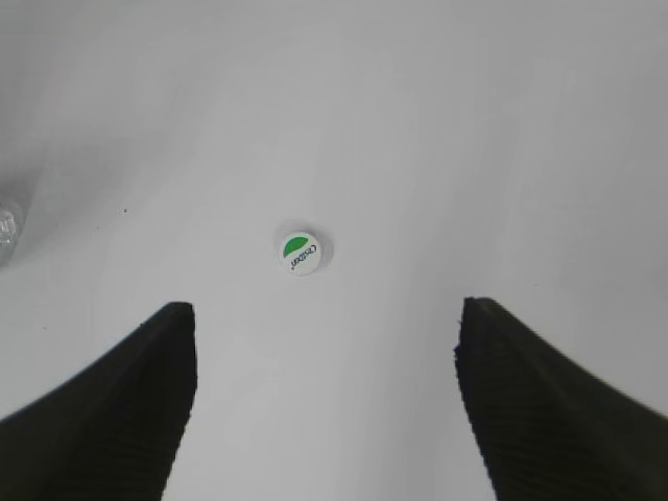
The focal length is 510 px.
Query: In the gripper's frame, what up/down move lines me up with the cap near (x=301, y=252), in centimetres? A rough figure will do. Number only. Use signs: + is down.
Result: 8
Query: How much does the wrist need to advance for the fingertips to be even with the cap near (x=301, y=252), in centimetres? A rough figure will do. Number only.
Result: 21
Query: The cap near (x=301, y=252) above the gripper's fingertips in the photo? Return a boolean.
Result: True
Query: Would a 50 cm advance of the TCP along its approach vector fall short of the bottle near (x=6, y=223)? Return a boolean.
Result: False
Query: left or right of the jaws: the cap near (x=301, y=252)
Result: left
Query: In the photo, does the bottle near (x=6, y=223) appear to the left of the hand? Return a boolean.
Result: True
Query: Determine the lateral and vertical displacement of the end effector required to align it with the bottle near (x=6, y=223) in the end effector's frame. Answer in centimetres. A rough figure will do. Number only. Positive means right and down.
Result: -21, 7
